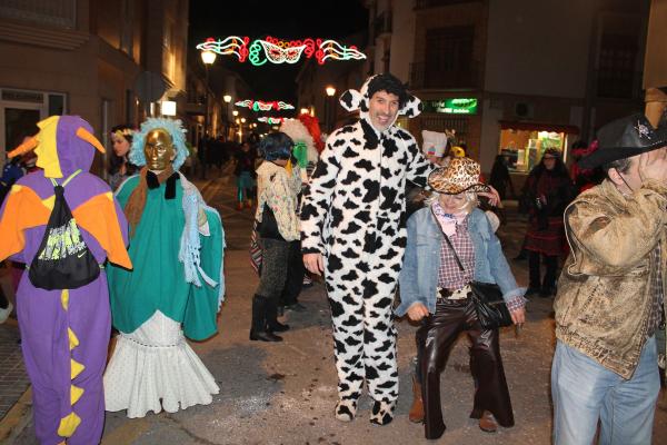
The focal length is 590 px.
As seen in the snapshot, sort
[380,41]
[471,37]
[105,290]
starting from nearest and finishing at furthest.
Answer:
[105,290] < [471,37] < [380,41]

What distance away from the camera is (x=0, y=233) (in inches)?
125

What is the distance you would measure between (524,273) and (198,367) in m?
6.61

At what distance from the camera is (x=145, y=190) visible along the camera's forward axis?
397 cm

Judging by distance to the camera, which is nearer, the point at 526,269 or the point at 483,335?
the point at 483,335

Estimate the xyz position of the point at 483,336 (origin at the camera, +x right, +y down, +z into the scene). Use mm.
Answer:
(992, 756, 3926)

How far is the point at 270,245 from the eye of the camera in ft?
18.9

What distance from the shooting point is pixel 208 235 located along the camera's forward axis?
4270 millimetres

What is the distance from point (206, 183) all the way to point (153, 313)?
2130cm

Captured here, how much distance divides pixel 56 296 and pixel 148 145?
1.31m

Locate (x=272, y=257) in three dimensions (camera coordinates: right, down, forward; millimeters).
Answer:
(-590, 341, 5762)

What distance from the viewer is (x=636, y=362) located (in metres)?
2.60

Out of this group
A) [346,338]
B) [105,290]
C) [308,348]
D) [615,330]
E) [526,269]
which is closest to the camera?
[615,330]

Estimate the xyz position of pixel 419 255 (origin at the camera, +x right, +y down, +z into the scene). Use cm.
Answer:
(55, 21, 379)

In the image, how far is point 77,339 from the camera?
3.27 m

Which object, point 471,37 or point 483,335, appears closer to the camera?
point 483,335

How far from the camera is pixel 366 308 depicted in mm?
3971

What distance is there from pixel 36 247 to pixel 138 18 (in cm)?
2001

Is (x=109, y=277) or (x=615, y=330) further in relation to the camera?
(x=109, y=277)

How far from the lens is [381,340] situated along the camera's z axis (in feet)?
13.2

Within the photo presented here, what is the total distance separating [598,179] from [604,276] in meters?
5.34

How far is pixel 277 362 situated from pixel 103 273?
217 centimetres

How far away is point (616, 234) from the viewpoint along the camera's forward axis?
2.39 metres
